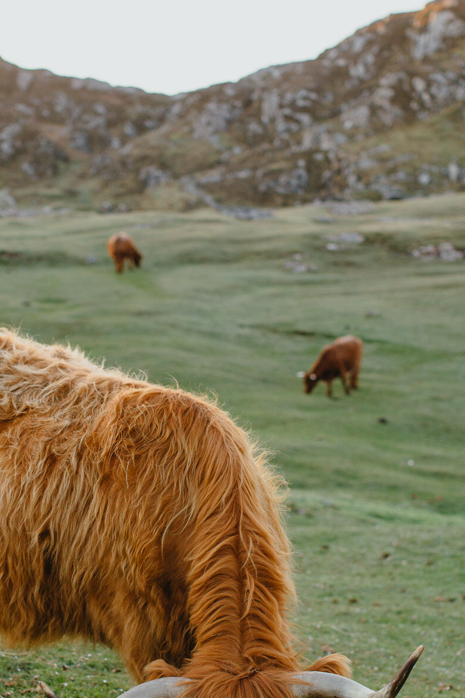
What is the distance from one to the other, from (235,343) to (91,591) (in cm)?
2405

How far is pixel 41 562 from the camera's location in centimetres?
510

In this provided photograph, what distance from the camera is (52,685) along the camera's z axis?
260 inches

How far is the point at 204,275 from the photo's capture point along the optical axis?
39.5 m

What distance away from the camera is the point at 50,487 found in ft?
16.7

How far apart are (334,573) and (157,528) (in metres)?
7.70

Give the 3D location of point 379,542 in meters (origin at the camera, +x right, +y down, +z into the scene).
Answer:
(2.59, 3.42, 13.14)

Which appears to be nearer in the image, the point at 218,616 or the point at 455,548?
the point at 218,616

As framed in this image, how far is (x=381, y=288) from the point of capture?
38.0 metres

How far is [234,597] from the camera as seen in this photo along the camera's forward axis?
4.26 metres

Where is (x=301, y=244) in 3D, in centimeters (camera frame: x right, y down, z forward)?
(406, -613, 4552)

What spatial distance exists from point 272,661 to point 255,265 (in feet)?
126

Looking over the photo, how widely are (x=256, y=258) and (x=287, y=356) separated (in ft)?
52.2

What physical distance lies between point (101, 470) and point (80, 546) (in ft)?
1.77

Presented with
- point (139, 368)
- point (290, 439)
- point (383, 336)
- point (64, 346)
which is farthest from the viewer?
point (383, 336)

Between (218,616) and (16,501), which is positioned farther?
(16,501)

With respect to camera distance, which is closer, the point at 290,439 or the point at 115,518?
the point at 115,518

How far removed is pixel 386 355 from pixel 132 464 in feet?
81.4

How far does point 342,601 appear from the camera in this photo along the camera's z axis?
33.9 feet

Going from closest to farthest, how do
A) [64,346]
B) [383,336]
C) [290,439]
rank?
[64,346], [290,439], [383,336]

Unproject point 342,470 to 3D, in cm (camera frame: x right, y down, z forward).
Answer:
(262, 291, 1794)

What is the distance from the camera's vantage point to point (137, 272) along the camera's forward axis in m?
39.0

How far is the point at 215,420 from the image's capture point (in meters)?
5.00
